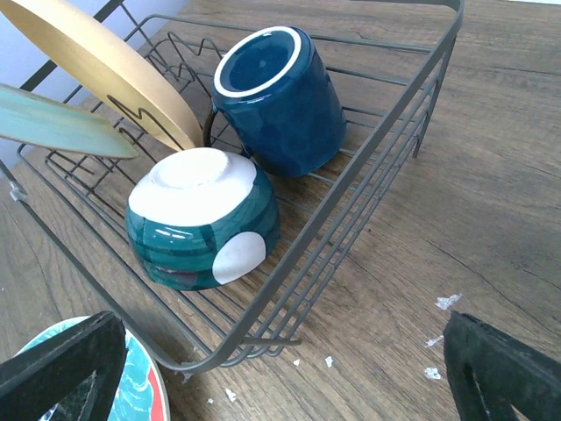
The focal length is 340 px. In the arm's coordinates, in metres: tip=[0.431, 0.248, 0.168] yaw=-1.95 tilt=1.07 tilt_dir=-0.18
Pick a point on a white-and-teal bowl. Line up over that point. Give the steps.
White-and-teal bowl: pixel (203, 210)
Spot straight below the gripper: (366, 392)
Error right in the image ~ -0.071 m
Error up in the image ~ 0.091 m
Image right, in the arm's axes = (cos(yaw), sin(yaw)) = (cos(-1.95), sin(-1.95)) = (-0.370, -0.929)
Image up, in the arm's axes = (-sin(yaw), cos(yaw)) = (0.929, -0.370)
Move = error right * image right + error up * image up = -0.071 * (-0.370, -0.929) + 0.091 * (0.929, -0.370) = (0.111, 0.032) m
Goal = tip + move = (0.431, 0.248) + (0.111, 0.032) = (0.542, 0.280) m
Length of the move = sqrt(0.111**2 + 0.032**2) = 0.116 m
Lined up before the move (within 0.02 m)? 0.116 >= 0.02, so no
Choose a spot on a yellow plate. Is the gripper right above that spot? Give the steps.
Yellow plate: pixel (94, 56)
Spot straight below the gripper: (366, 392)
Error right in the image ~ -0.130 m
Error up in the image ~ 0.188 m
Image right, in the arm's axes = (cos(yaw), sin(yaw)) = (cos(-1.95), sin(-1.95)) = (-0.370, -0.929)
Image up, in the arm's axes = (-sin(yaw), cos(yaw)) = (0.929, -0.370)
Move = error right * image right + error up * image up = -0.130 * (-0.370, -0.929) + 0.188 * (0.929, -0.370) = (0.223, 0.051) m
Goal = tip + move = (0.431, 0.248) + (0.223, 0.051) = (0.654, 0.299) m
Length of the move = sqrt(0.223**2 + 0.051**2) = 0.229 m
Lined up (within 0.02 m)? 0.229 >= 0.02, so no
